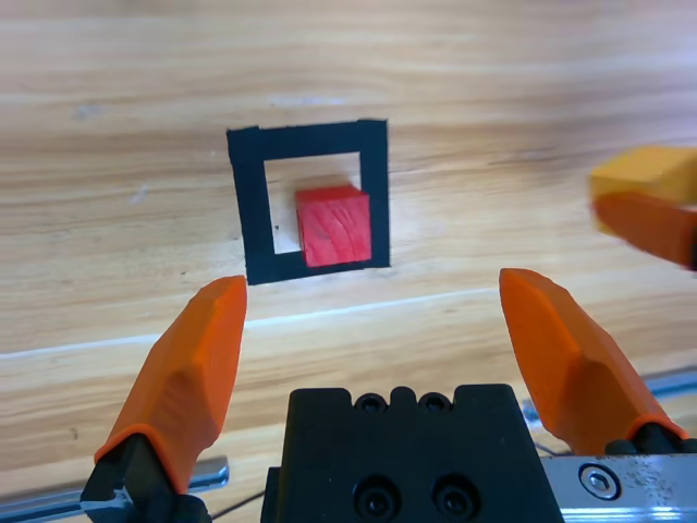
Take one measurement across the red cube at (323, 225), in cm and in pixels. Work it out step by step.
Real size ≈ 4.3 cm
Opposite edges: (298, 229), (369, 220)
Size in the image = √((369 − 298)² + (229 − 220)²) = 72 px
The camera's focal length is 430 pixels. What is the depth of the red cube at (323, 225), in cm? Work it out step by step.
Depth = focal length × real size ÷ size in the image = 430 × 4.3 ÷ 72 = 25.7 cm
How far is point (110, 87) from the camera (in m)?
0.24
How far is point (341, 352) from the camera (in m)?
0.33
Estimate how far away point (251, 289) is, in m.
0.30
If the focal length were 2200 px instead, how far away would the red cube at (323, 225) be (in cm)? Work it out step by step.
Depth = focal length × real size ÷ size in the image = 2200 × 4.3 ÷ 72 = 131.4 cm
